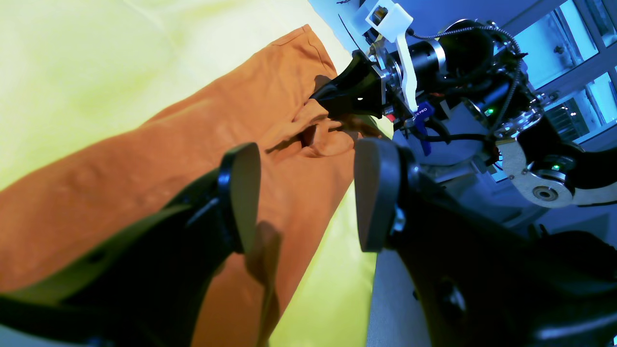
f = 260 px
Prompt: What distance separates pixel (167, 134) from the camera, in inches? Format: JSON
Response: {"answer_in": 6.9}

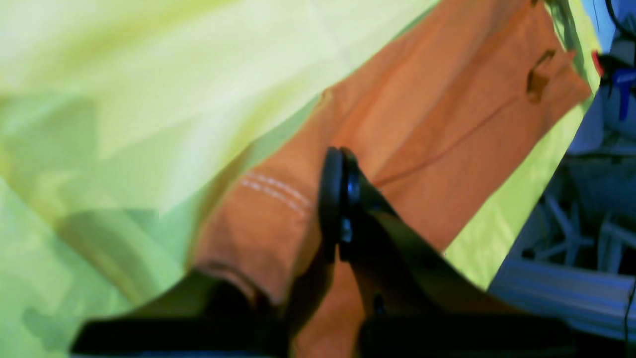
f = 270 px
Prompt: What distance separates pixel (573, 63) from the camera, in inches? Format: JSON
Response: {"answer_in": 18.2}

